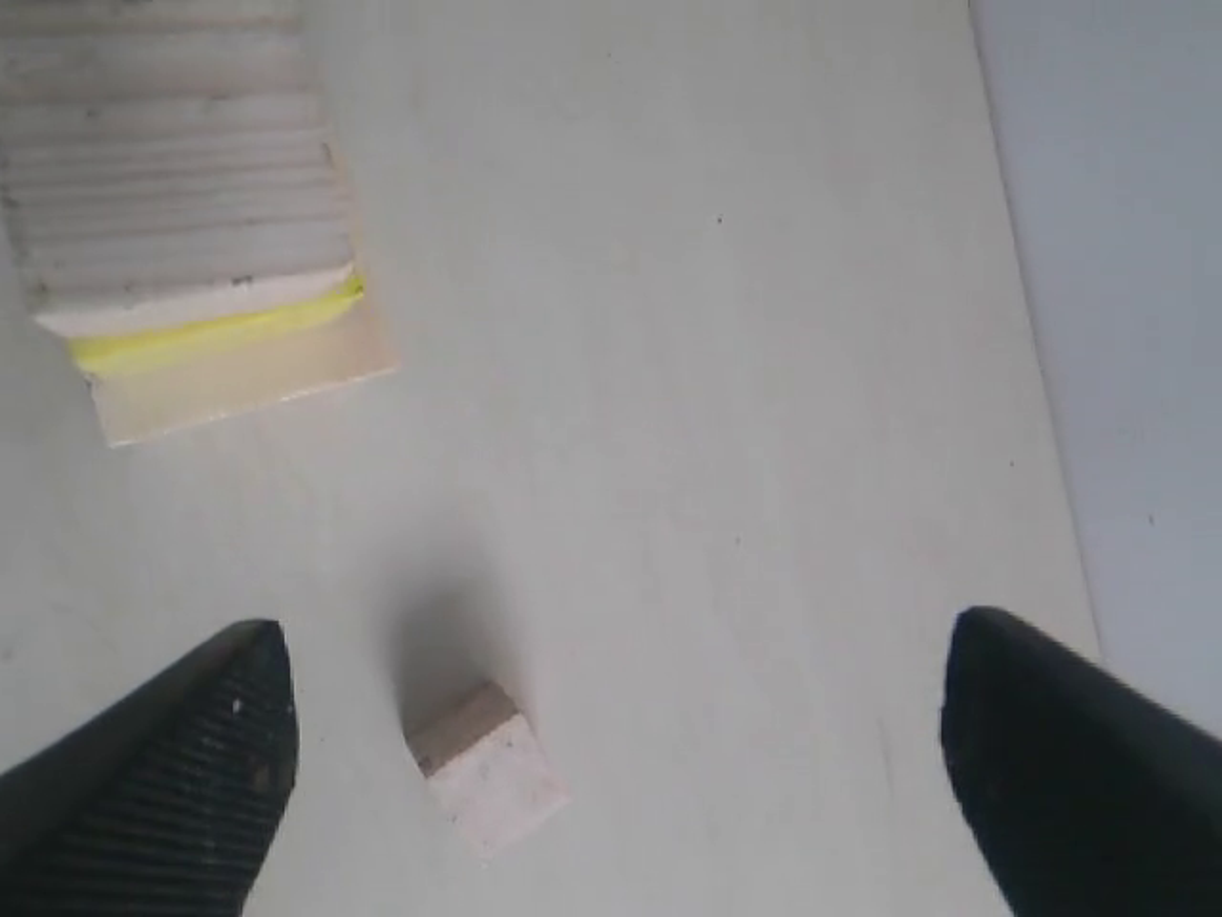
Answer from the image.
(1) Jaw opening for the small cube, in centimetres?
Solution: The real width of the small cube is roughly 3.8 centimetres.
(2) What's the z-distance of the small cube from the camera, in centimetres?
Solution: Seen from the camera, the small cube lies at a depth of 33.1 centimetres.
